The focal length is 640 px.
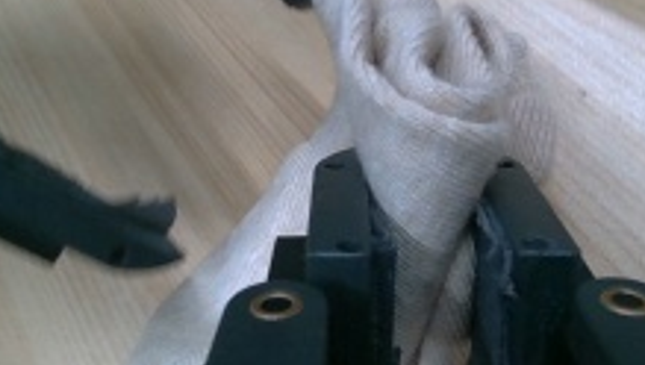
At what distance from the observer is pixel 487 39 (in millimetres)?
93

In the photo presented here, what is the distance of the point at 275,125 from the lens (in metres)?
0.16

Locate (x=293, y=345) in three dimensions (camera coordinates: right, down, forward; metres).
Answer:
(-0.003, 0.015, 0.062)

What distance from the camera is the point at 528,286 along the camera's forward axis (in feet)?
0.23

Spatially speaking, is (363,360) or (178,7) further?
(178,7)

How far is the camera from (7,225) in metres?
0.11

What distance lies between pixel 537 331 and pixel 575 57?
8.4cm

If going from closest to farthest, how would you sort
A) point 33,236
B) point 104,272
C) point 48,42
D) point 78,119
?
point 33,236, point 104,272, point 78,119, point 48,42

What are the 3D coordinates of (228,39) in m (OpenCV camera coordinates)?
(-0.027, -0.041, 0.184)

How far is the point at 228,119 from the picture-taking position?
172mm

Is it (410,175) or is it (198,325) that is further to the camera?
(198,325)

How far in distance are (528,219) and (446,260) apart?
0.01m

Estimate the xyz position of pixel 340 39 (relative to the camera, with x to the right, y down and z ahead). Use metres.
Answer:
(0.003, -0.020, 0.089)

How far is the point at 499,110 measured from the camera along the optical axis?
0.271ft

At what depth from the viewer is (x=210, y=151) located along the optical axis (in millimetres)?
170

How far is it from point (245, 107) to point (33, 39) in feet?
0.32

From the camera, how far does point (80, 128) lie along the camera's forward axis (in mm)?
195

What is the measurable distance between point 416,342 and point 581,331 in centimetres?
2.8

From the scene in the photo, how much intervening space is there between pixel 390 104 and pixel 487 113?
1.3 centimetres

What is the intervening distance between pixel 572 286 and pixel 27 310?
15.0cm

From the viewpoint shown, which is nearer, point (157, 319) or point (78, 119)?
point (157, 319)

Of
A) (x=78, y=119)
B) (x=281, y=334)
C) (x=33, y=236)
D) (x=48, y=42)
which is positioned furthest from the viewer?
(x=48, y=42)

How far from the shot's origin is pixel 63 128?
0.651 ft
